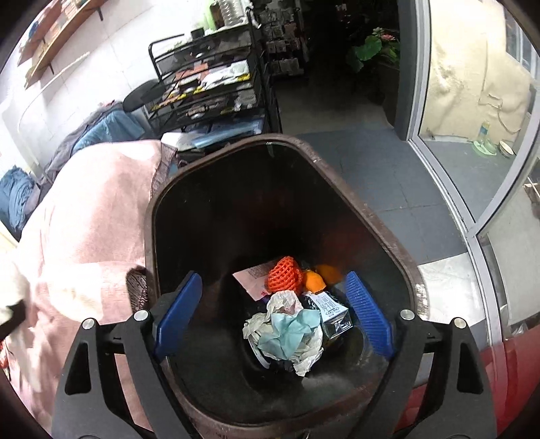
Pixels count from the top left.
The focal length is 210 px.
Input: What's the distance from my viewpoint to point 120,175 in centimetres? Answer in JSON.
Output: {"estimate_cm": 22.7}
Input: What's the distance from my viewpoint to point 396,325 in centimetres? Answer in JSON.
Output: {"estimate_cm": 6.7}
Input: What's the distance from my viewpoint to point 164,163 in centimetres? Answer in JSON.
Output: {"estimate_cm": 34.0}
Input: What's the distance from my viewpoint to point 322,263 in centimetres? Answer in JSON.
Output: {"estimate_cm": 33.7}
